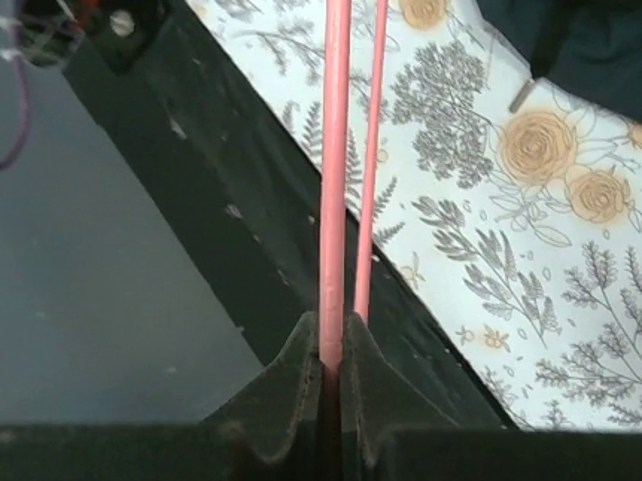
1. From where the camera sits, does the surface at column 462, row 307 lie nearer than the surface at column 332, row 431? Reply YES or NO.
NO
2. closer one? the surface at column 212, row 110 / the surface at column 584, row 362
surface at column 584, row 362
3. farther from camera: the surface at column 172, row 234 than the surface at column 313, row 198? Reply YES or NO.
YES
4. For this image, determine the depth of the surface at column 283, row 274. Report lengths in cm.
39.7
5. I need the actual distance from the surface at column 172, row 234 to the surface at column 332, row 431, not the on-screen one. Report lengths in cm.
37.0
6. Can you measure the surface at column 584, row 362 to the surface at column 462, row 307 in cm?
7.2
